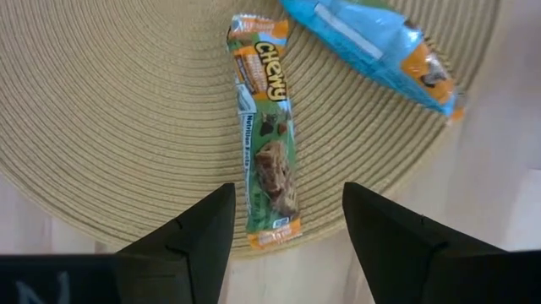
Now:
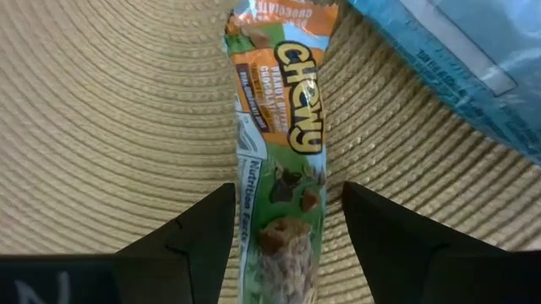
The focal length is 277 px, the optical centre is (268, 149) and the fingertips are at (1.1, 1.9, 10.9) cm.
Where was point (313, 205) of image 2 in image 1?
[285, 131]
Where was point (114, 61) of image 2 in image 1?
[157, 66]
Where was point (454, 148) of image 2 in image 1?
[371, 98]
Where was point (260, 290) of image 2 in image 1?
[260, 190]
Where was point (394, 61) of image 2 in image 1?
[326, 50]
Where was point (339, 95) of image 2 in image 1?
[297, 72]
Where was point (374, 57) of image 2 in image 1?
[314, 49]
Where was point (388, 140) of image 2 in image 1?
[330, 97]
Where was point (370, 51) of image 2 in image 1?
[312, 46]
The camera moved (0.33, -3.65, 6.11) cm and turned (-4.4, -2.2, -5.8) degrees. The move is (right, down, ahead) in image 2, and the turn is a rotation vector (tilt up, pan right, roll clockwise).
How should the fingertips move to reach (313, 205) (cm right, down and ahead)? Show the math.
Match in image 1: (285, 131)
Lens distortion: small
Without the rotation = (285, 131) rotated by (4.4, 2.2, 5.8) degrees = (299, 112)
Disparity in y = 112 - 205 = -93 px
Pixels from centre = 112 - 149 = -37 px
Depth = (focal length * move down - pixels from centre * move ahead) / disparity = (277 * (-3.65) - (-37) * 6.11) / (-93) = (-1011.05 - (-226.07)) / (-93) = -784.98 / (-93) = 8.4 cm
Right of the camera = (x - centre x) * depth / focal length = (313 - 268) * 8.4 / 277 = 1.4 cm
Down from the camera = (y - centre y) * depth / focal length = (205 - 149) * 8.4 / 277 = 1.7 cm
From the fingertips = (right, down, depth) - fingertips = (1.4, 1.7, 8.4) - (1.1, 1.9, 10.9) = (0.3, -0.2, -2.5) cm
Would the fingertips close on that exact spot? maybe
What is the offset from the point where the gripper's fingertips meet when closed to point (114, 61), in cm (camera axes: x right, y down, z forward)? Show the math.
Match in image 1: (157, 66)
Lens distortion: small
Without the rotation = (157, 66) rotated by (4.4, 2.2, 5.8) degrees = (176, 33)
Disparity in x = 176 - 114 = 62 px
Pixels from centre = 176 - 268 = -92 px
Depth = (focal length * move right - pixels from centre * move ahead) / disparity = (277 * 0.33 - (-92) * 6.11) / 62 = (91.41 - (-562.12)) / 62 = 653.53 / 62 = 10.5 cm
Right of the camera = (x - centre x) * depth / focal length = (114 - 268) * 10.5 / 277 = -5.8 cm
Down from the camera = (y - centre y) * depth / focal length = (61 - 149) * 10.5 / 277 = -3.3 cm
From the fingertips = (right, down, depth) - fingertips = (-5.8, -3.3, 10.5) - (1.1, 1.9, 10.9) = (-6.9, -5.2, -0.4) cm
Would the fingertips close on that exact spot? no
